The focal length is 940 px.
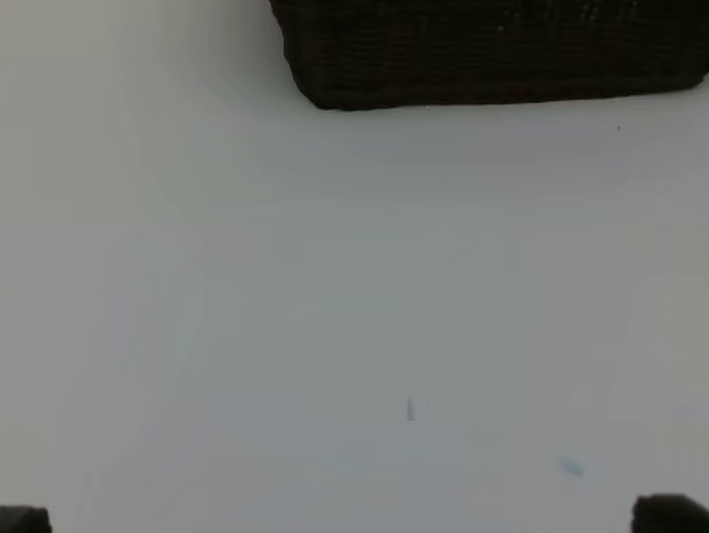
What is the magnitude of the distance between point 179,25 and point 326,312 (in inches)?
9.26

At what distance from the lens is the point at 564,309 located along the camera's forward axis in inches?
18.21

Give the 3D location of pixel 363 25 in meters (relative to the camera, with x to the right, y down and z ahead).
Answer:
(0.004, -0.114, 0.454)

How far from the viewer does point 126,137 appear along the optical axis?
1.727 feet

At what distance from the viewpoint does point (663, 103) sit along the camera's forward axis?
55.3 centimetres

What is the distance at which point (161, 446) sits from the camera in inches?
16.05

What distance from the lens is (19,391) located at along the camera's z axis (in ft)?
1.38

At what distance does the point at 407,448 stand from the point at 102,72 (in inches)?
11.72

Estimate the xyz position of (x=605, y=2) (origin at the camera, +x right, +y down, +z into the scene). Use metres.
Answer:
(0.115, -0.121, 0.449)

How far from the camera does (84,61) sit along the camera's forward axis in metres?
0.56

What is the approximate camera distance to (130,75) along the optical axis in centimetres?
55.8

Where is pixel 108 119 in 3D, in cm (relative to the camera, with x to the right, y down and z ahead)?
(-13.9, -8.3, 53.5)

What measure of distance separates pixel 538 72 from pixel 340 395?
20.4cm

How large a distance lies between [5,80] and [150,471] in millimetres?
274

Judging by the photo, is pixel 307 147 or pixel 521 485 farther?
pixel 307 147

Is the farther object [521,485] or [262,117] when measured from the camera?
[262,117]

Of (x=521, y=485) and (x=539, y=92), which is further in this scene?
(x=539, y=92)

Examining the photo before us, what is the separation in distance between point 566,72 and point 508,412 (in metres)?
0.19

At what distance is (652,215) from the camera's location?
501 mm

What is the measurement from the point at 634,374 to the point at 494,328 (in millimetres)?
66

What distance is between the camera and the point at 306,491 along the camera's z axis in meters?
0.40
